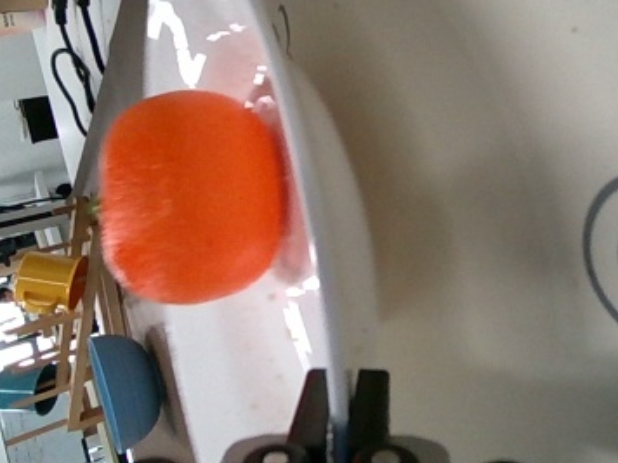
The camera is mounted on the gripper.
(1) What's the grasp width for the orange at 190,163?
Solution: 58 millimeters
